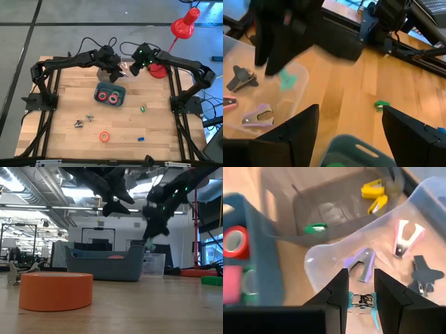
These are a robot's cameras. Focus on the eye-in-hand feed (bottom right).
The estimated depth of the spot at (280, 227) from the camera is 31.0 cm.
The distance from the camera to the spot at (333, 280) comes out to 8.4 cm.
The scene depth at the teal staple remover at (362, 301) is 8.9 cm.
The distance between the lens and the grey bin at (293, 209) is 31.4 cm.
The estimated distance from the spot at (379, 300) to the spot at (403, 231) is 17.7 cm.
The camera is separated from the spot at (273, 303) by 22.9 cm.
